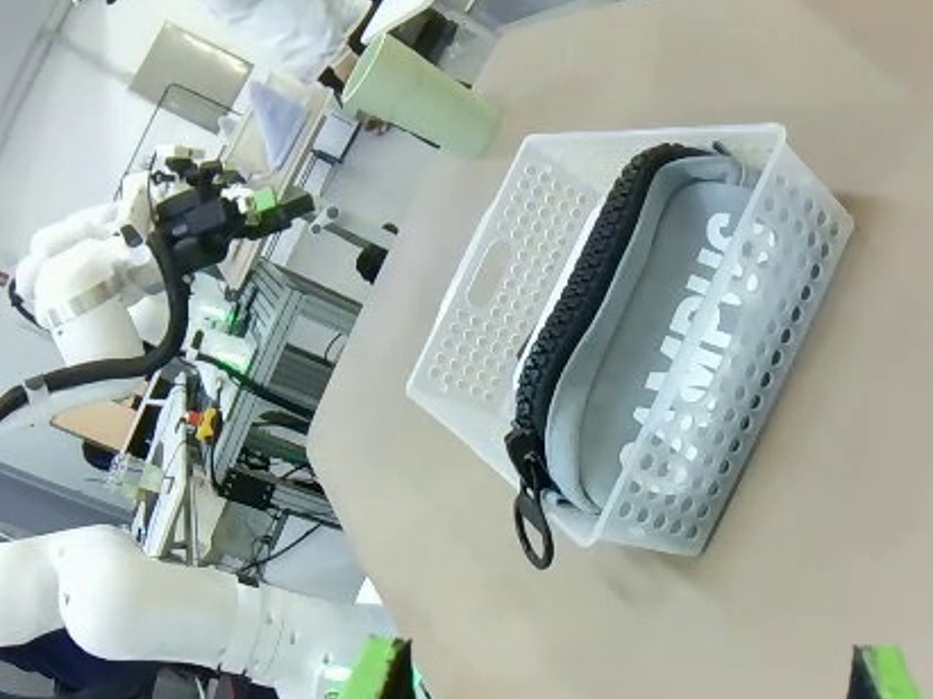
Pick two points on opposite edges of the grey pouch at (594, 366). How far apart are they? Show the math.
Real size ≈ 21.7 cm
Opposite edges: (517, 532), (696, 150)
Size in the image = √((696 - 517)² + (532 - 150)²) = 422 px
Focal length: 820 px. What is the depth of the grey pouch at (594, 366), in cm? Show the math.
Distance from the camera = focal length × real size / size in the image = 820 × 21.7 / 422 = 42.2 cm
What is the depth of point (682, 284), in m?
0.41
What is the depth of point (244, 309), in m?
2.32
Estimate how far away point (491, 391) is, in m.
0.62
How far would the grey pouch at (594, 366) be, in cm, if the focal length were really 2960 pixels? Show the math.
Distance from the camera = focal length × real size / size in the image = 2960 × 21.7 / 422 = 152.2 cm
